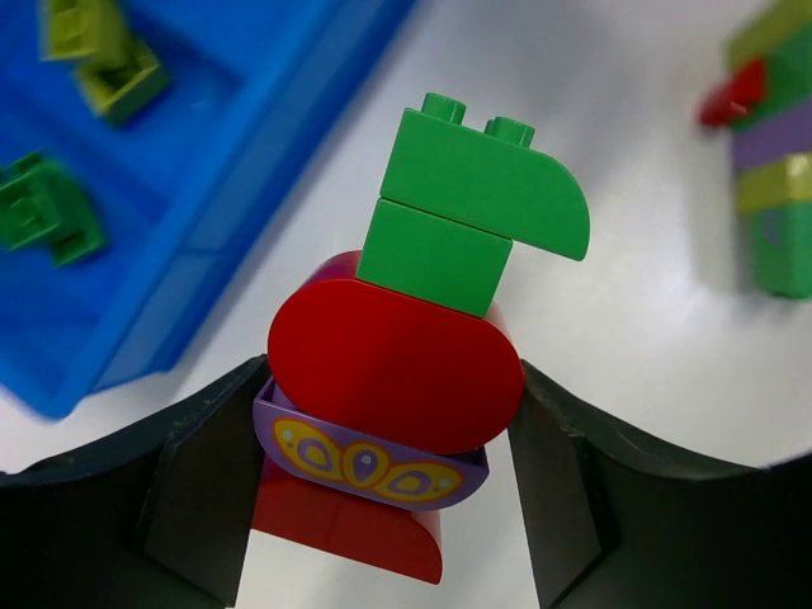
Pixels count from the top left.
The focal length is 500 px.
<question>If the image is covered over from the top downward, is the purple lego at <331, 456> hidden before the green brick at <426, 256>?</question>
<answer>no</answer>
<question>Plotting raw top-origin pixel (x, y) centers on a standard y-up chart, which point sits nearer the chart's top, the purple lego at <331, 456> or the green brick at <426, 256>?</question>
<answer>the purple lego</answer>
